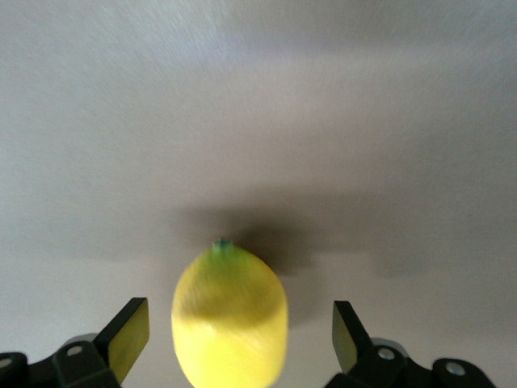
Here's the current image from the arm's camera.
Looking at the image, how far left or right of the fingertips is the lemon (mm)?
Estimate: 4 millimeters to the left.

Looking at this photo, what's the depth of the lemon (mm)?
139 millimeters.

